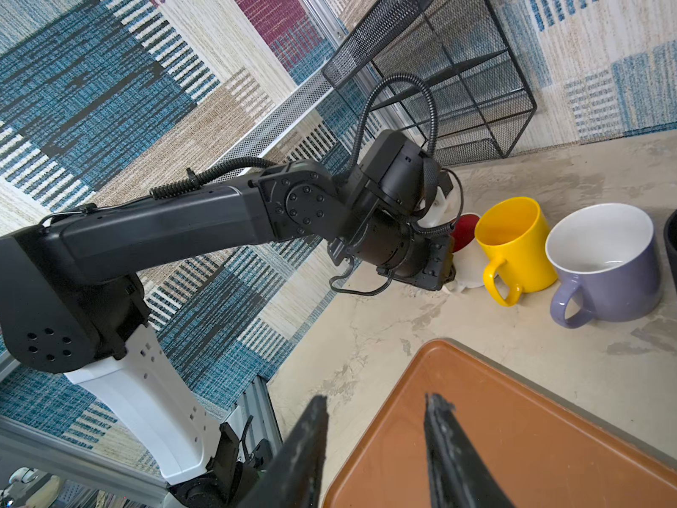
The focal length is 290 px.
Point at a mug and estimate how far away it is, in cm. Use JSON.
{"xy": [602, 255], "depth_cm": 33.8}
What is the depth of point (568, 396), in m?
0.286
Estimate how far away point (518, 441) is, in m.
0.285
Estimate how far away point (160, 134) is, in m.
0.592
